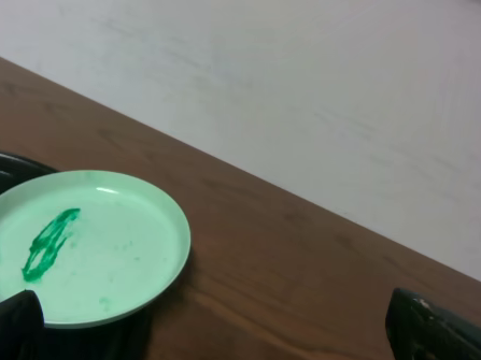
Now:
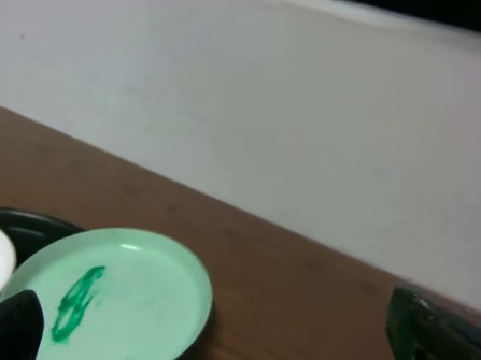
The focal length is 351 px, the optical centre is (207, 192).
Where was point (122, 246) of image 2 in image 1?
[98, 189]
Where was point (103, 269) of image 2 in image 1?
[78, 211]
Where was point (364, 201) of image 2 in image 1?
[345, 156]
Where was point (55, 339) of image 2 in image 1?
[26, 278]
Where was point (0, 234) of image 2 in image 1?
out of view
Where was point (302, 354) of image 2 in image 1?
[277, 299]
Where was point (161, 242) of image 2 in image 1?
[139, 186]
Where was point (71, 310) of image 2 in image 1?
[44, 250]
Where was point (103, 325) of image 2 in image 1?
[78, 266]
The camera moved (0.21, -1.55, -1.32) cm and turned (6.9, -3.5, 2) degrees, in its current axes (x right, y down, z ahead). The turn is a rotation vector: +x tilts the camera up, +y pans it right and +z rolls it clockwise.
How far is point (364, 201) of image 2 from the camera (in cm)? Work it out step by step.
Match in image 1: (345, 156)
Lens distortion: small
Corrected for the turn = (345, 156) rotated by (-6.9, 3.5, -2) degrees = (369, 193)
Parallax in y = 193 − 201 = -8 px, too small to triangulate
Estimated depth ≈ 58.7 cm
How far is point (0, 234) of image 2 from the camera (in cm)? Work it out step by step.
Match in image 1: out of view, so can't triangulate
Estimated depth ≈ 36.8 cm
